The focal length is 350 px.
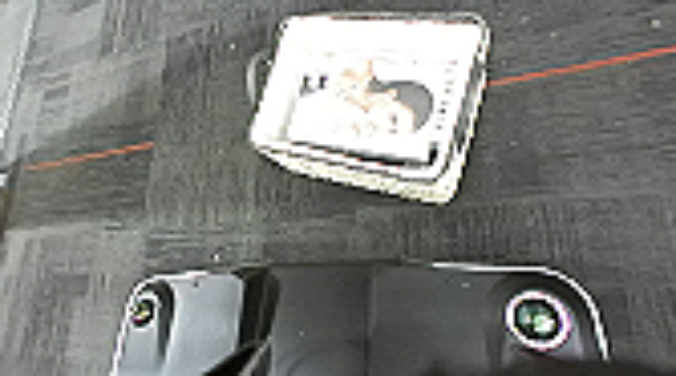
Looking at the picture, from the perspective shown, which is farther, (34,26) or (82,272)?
(34,26)

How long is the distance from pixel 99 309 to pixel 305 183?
2.280 ft

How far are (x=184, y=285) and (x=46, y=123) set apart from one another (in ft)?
3.835

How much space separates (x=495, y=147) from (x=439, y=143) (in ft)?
0.553

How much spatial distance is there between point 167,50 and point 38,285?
2.762 ft

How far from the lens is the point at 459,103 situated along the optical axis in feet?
1.817

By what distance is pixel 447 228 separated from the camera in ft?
2.240

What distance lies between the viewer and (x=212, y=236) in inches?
34.44

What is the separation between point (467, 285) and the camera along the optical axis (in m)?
0.399

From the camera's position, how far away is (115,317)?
3.034 ft

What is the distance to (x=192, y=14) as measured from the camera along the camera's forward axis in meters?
1.107

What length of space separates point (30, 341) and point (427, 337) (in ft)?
4.036

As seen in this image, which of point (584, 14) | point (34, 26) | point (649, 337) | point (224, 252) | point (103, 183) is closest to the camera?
point (649, 337)

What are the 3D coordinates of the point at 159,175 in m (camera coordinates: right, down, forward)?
(-0.507, -0.035, 0.988)

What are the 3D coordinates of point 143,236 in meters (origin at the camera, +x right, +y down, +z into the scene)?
(-0.537, 0.134, 0.957)

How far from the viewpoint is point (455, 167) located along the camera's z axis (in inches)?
23.93

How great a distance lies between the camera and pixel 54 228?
1.103 meters

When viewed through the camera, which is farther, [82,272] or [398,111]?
[82,272]

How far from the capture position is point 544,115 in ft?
2.193

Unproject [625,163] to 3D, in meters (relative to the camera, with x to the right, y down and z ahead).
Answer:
(0.481, -0.041, 0.604)

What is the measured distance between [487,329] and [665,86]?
55.9cm

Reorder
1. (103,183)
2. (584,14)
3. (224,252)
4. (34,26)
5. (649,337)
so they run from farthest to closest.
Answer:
(34,26) > (103,183) > (224,252) > (584,14) > (649,337)

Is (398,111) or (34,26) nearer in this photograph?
(398,111)
